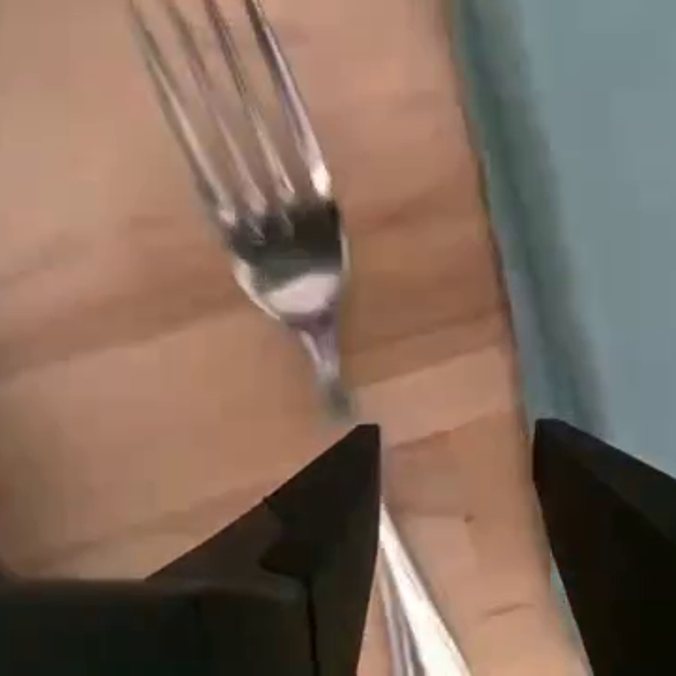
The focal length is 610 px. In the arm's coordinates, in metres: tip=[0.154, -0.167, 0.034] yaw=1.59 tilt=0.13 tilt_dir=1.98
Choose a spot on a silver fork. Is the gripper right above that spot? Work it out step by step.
Silver fork: pixel (276, 218)
Spot straight below the gripper: (424, 366)
Error right in the image ≈ -0.034 m
Error up in the image ≈ 0.037 m
Image right, in the arm's axes = (cos(yaw), sin(yaw)) = (cos(1.59), sin(1.59)) = (-0.019, 1.000)
Image up, in the arm's axes = (-sin(yaw), cos(yaw)) = (-1.000, -0.019)
Move = error right × image right + error up × image up = -0.034 × (-0.019, 1.000) + 0.037 × (-1.000, -0.019) = (-0.036, -0.035) m
New position = tip + move = (0.154, -0.167) + (-0.036, -0.035) = (0.118, -0.202) m
Length of the move = √((-0.036)² + (-0.035)²) = 0.050 m
Lined up (within 0.02 m)? 0.050 ≥ 0.02, so no
